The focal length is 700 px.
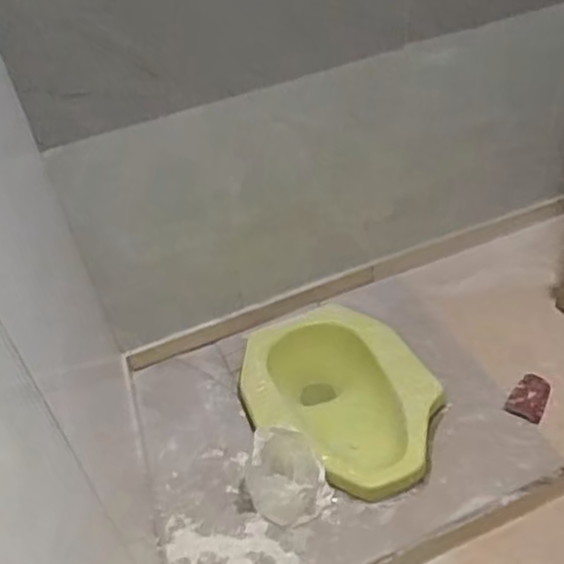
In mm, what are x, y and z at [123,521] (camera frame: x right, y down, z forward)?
(-269, 407, 1173)

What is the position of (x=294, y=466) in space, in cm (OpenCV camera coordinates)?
(2.1, 32.3, 121.4)

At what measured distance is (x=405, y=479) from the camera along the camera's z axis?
4.080 feet

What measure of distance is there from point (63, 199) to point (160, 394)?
1.476 ft

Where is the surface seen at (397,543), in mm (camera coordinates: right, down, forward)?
(195, 441, 1167)

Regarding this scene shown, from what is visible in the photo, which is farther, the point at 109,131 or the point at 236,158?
the point at 236,158

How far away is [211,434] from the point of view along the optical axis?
1.360m

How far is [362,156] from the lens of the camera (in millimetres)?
1457

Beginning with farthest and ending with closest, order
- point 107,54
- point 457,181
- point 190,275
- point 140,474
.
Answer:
point 457,181, point 190,275, point 140,474, point 107,54

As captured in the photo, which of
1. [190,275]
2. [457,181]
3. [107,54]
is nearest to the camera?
[107,54]

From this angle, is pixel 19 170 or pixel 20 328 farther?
pixel 20 328

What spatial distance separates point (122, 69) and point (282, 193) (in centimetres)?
42.5

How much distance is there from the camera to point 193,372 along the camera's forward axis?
147.2 cm

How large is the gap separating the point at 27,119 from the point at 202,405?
0.640 metres

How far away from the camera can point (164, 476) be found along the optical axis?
1.303 meters

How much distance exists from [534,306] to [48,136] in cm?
107.4

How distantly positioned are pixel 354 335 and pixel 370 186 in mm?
328

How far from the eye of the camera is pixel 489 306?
155.8 cm

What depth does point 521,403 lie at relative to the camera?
1339mm

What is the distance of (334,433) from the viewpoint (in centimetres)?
130.5

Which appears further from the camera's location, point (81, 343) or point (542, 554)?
point (81, 343)

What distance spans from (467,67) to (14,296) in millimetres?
988

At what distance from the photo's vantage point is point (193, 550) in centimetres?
119.3
